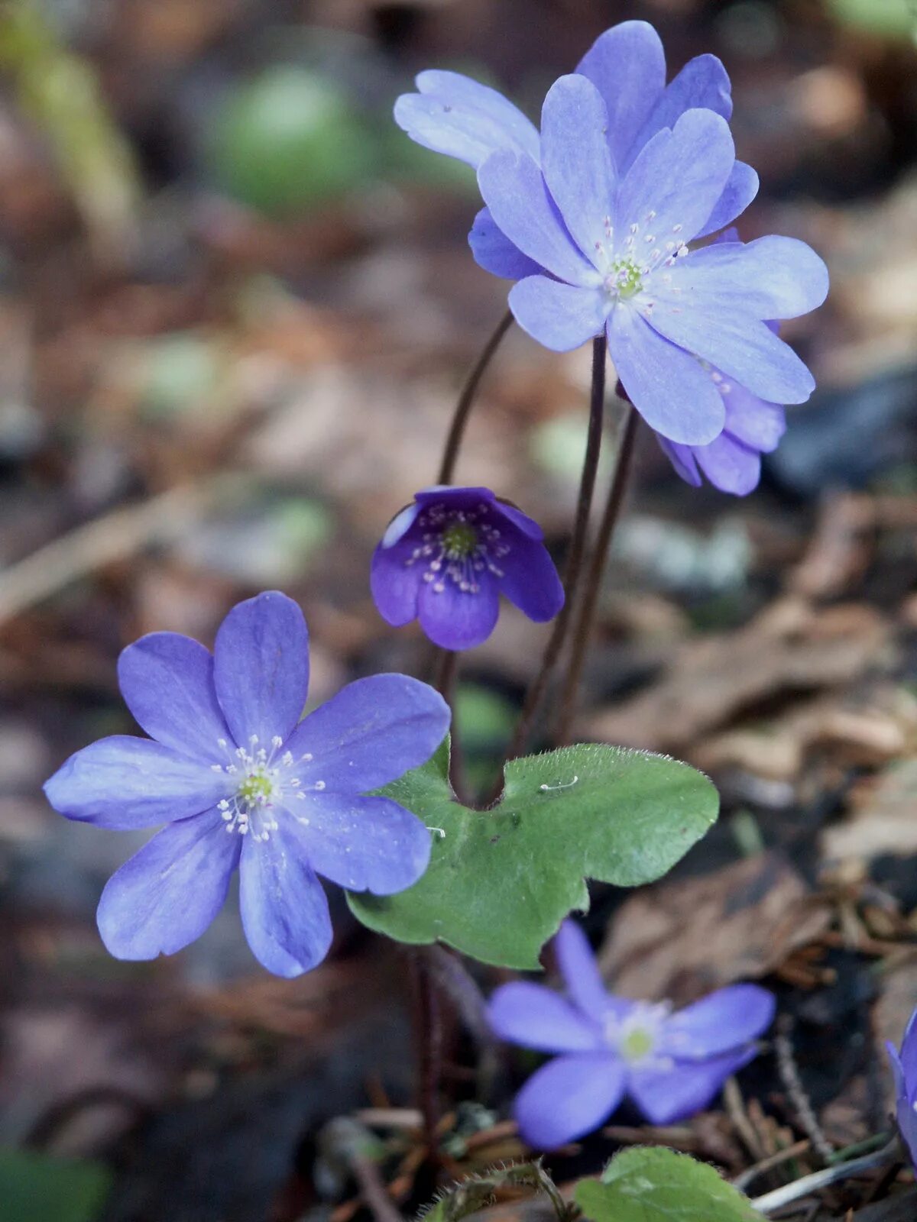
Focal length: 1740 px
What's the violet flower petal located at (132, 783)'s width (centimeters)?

0.6 cm

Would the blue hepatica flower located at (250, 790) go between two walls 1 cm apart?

no

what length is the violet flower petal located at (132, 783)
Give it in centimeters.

1.3 cm

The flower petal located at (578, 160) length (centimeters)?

1.4 cm

